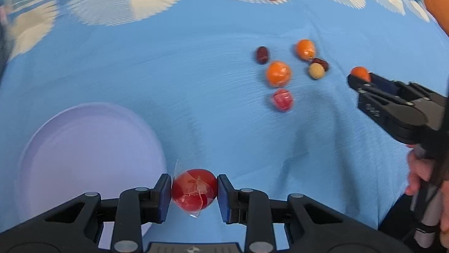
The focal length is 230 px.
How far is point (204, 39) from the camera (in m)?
0.380
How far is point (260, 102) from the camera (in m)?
0.321
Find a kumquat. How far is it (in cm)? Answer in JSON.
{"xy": [305, 49], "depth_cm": 35.1}
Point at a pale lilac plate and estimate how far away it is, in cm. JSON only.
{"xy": [77, 159], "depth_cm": 26.6}
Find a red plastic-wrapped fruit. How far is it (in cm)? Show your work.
Pixel: (194, 192)
Edges: (180, 173), (209, 204)
Size in pixels = sqrt((209 - 180)^2 + (204 - 173)^2) = 42 px
Physical size ≈ 2.7 cm
Distance from the camera = focal length * physical size / size in pixels = 230 * 2.7 / 42 = 14.8 cm
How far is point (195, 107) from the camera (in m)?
0.316
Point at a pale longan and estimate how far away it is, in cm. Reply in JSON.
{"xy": [316, 70], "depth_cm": 33.5}
